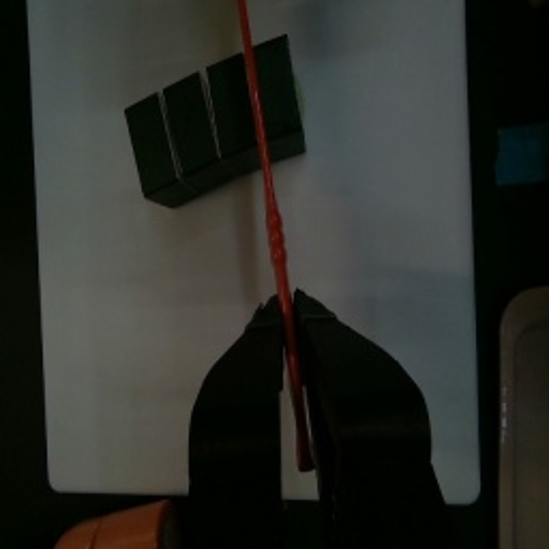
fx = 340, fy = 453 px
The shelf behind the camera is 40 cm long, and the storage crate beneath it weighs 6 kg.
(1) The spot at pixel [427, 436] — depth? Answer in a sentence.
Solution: The photo places the spot at pixel [427, 436] at a depth of 7.2 centimetres.
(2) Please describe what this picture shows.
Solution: The picture shows a black gripper holding a thin red object above a dark green segmented block on a white board in dim light.
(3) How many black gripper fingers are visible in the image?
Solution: Two fingers.
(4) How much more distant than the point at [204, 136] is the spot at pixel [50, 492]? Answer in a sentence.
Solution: Behind the point at [204, 136], at a greater camera distance, sits the spot at pixel [50, 492], by 6.1 centimetres.
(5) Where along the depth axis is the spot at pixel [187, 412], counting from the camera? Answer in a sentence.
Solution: Seen from the camera, the spot at pixel [187, 412] lies at a depth of 20.9 centimetres.
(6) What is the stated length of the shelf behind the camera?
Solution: The shelf behind the camera is stated to be 40 cm long.
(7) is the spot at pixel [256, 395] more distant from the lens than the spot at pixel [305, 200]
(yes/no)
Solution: no
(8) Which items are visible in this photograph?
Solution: A black gripper, a thin red object, a dark green segmented block, a white board, an orange object, a blue patch and part of a greyish tray-like object are visible.
